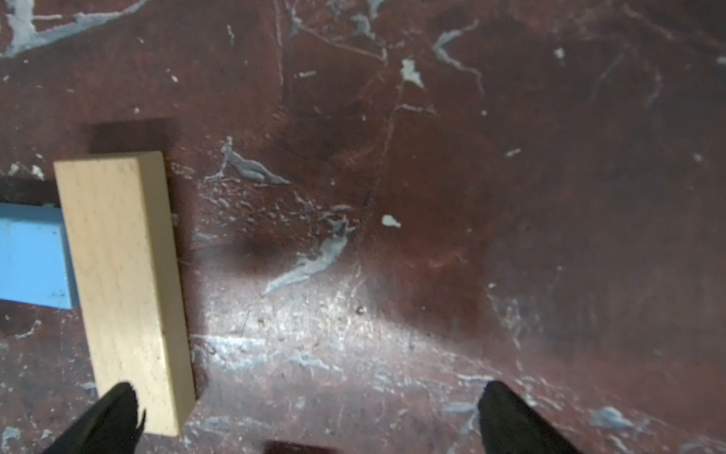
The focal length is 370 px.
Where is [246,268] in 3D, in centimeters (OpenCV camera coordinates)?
(-4.0, 1.3, 12.2)

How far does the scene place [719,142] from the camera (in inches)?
4.16

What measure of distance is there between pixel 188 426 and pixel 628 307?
0.152 m

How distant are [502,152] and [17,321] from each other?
0.614ft

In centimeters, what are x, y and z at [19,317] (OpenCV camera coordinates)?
(-13.8, 3.4, 13.2)

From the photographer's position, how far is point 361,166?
0.110m

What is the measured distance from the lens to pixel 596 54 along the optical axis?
0.328 ft

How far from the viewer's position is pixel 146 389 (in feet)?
0.394

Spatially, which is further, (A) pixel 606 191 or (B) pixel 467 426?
(B) pixel 467 426

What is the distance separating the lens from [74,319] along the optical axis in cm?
13.1

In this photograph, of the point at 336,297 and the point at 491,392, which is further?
the point at 336,297

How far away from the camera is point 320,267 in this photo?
120mm

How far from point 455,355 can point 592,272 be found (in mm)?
45

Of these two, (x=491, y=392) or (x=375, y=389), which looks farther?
(x=375, y=389)

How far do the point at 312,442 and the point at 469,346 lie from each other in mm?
66

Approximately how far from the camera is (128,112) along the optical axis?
10.8 centimetres

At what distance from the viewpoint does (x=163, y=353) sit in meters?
0.116

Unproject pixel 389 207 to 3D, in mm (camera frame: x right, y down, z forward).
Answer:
(7, -6, 114)

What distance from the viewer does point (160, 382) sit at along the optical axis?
0.119 meters

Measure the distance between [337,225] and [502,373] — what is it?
67mm

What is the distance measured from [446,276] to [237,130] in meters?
0.076
